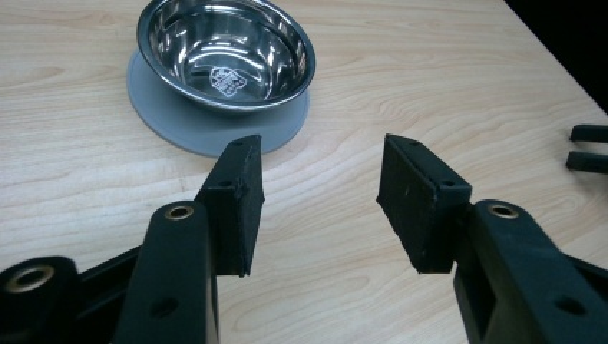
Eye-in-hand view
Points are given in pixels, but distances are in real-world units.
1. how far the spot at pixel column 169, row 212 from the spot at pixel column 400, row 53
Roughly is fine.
Somewhere around 391 mm.
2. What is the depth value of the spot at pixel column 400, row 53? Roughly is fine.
Maybe 396 mm.
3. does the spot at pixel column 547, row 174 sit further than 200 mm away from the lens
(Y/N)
Y
